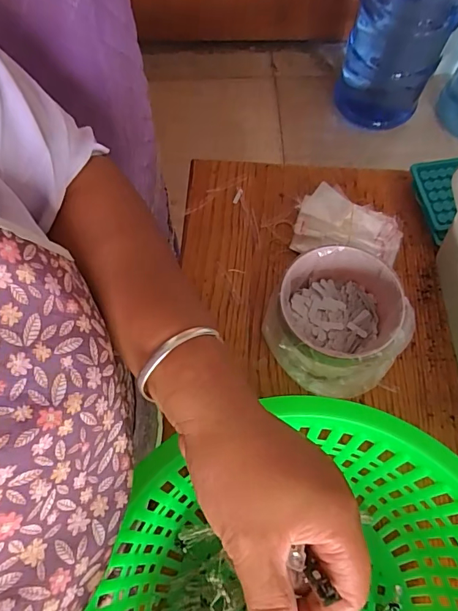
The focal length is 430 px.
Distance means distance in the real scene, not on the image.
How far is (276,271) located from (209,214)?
0.11 metres

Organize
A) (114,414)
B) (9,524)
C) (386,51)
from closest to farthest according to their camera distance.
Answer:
(9,524) → (114,414) → (386,51)

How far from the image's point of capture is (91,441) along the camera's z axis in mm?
223

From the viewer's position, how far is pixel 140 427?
0.38m

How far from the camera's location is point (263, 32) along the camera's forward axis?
137.1 centimetres

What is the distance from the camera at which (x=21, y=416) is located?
7.32 inches

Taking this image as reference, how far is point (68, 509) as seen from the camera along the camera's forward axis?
217 millimetres

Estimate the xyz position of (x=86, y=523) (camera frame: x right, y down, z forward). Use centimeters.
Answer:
(-7.4, 11.3, 22.5)

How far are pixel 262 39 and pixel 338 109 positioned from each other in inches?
15.60

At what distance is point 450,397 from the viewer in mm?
443

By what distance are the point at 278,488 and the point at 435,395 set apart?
31.4 centimetres

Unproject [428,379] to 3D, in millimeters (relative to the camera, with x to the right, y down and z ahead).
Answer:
(208, 77, 451)

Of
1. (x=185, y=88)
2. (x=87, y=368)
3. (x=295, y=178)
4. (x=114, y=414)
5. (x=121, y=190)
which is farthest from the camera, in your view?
(x=185, y=88)

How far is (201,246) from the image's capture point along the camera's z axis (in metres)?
0.52

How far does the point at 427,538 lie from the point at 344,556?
0.722 ft

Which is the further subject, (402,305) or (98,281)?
(402,305)

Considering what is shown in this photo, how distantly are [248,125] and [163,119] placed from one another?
0.25m

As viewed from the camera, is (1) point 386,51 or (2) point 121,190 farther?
(1) point 386,51

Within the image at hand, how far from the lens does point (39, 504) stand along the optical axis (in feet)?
0.65

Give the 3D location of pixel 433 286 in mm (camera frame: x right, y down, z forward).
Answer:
(232, -21, 492)

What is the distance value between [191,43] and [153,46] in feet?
0.39

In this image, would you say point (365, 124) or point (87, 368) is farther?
point (365, 124)

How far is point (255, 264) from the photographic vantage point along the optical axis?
50.7 cm
